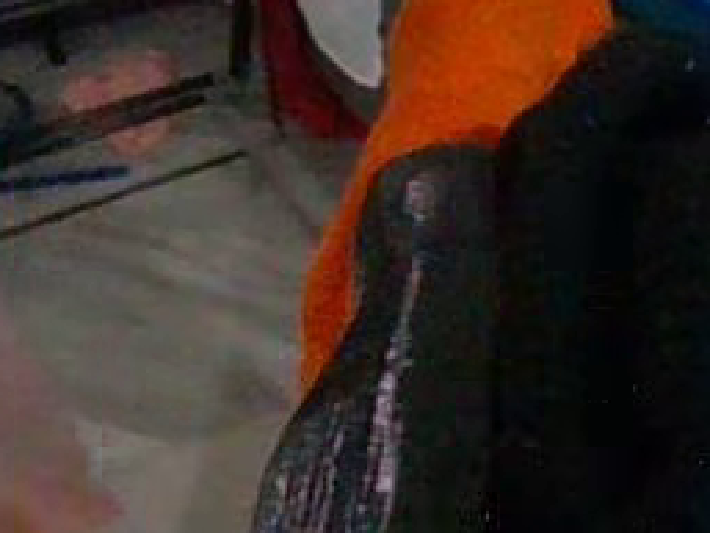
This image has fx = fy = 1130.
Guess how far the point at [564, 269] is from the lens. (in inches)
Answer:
Roughly 2.9 in.
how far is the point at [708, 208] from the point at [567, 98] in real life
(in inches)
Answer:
Estimated: 0.6 in.
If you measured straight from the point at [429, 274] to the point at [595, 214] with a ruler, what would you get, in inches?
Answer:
Just about 0.5 in.
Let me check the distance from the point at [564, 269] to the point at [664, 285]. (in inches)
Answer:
Roughly 0.3 in.
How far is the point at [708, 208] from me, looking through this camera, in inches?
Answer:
Close to 2.9 in.
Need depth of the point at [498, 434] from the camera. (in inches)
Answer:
2.6 in or so.
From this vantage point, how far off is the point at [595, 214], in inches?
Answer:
It's about 3.0 in away.
